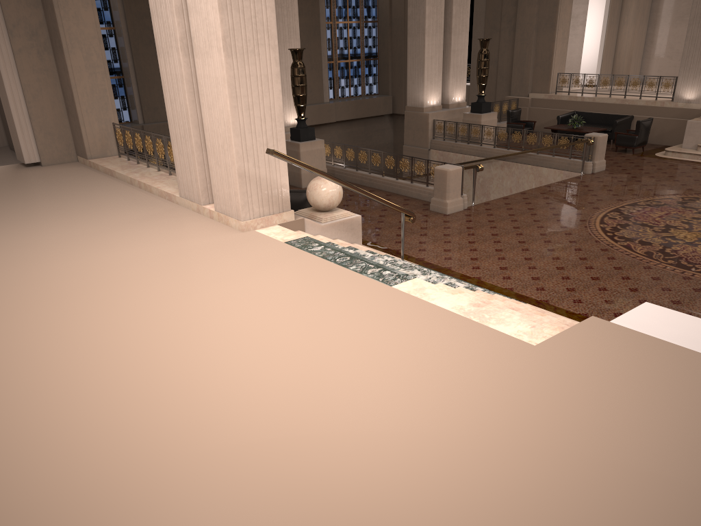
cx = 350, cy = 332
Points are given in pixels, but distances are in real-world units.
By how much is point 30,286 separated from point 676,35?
901 inches

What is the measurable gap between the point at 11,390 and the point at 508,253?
7.03m

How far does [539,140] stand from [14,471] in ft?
45.8

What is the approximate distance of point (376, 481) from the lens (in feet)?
10.4

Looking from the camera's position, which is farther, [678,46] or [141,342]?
[678,46]

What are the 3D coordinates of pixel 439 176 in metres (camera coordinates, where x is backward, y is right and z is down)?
(-10.98, 1.63, -2.84)

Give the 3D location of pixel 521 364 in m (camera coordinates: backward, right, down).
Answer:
(-4.20, 1.19, 0.22)

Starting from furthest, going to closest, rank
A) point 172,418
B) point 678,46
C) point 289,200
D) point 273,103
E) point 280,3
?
point 678,46 > point 280,3 > point 289,200 > point 273,103 > point 172,418

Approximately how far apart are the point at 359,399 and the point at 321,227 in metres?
4.45

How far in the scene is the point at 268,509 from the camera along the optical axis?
2.99m

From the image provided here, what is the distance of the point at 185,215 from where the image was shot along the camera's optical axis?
26.2ft

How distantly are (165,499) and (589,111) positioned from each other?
1849 cm

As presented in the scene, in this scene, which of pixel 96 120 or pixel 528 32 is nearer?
pixel 96 120

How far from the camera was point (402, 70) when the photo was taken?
23.7 m

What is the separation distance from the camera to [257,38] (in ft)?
21.5

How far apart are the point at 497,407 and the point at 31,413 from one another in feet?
9.66

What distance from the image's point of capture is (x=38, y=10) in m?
10.6

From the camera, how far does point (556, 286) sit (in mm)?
7904

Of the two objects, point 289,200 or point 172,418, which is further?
point 289,200

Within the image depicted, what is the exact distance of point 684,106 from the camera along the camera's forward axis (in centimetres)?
1599

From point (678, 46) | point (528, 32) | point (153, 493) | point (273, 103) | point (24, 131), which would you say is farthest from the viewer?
point (678, 46)

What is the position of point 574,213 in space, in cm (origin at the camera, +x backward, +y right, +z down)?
(-1091, 406, -215)

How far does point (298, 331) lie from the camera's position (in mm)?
4768
